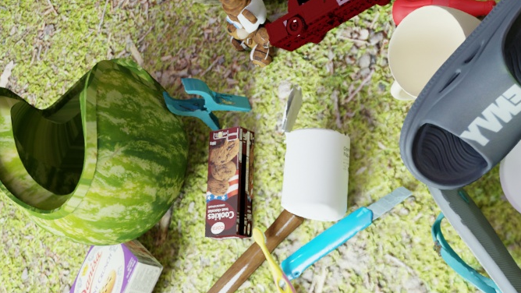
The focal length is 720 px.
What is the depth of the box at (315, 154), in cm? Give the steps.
Edge pixels: (297, 86), (297, 215)
Actual size ≈ 15.3 cm
Apparent size = 215 − 86 = 129 px
Depth = focal length × actual size ÷ apparent size = 720 × 15.3 ÷ 129 = 85.4 cm
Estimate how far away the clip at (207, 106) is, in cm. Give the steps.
Edge pixels: (163, 92), (251, 109)
Actual size ≈ 11.5 cm
Apparent size = √((251 − 163)² + (109 − 92)²) = 90 px
Depth = focal length × actual size ÷ apparent size = 720 × 11.5 ÷ 90 = 92.0 cm
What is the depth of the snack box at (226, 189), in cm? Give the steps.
Edge pixels: (231, 127), (228, 237)
Actual size ≈ 14.4 cm
Apparent size = √((231 − 228)² + (237 − 127)²) = 110 px
Depth = focal length × actual size ÷ apparent size = 720 × 14.4 ÷ 110 = 94.3 cm
